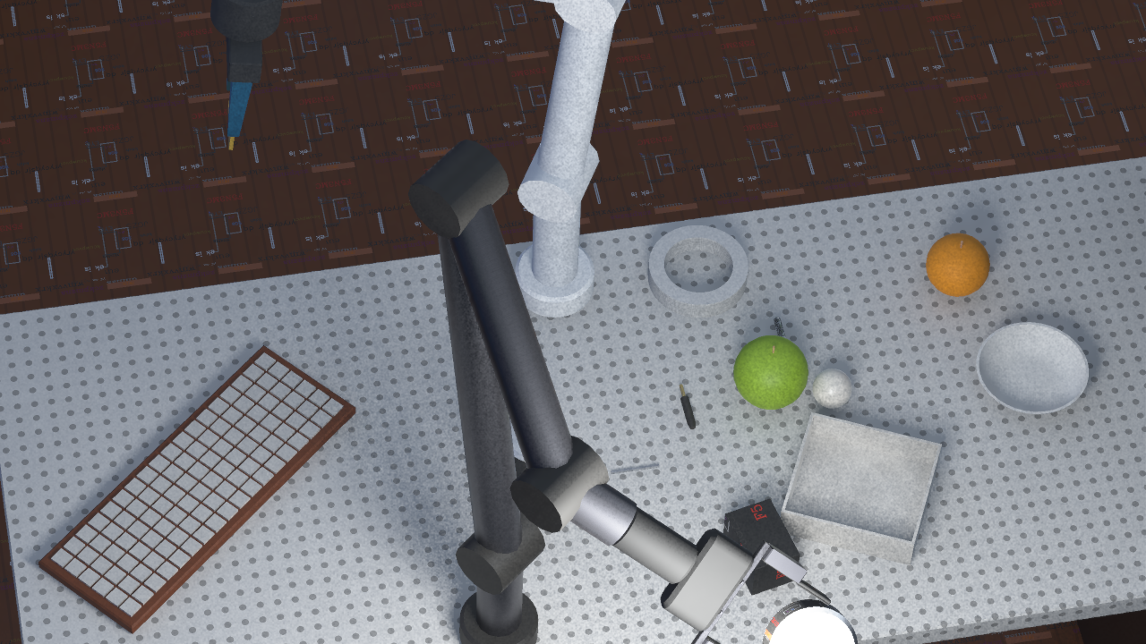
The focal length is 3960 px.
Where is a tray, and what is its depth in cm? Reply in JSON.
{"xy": [860, 488], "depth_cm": 420.5}
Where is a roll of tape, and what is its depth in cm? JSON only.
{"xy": [693, 300], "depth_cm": 432.0}
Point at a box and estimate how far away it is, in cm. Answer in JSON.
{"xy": [750, 536], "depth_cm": 410.9}
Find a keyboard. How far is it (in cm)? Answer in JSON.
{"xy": [197, 489], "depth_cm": 416.5}
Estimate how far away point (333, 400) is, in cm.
423.7
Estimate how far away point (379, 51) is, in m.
5.77
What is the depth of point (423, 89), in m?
5.73
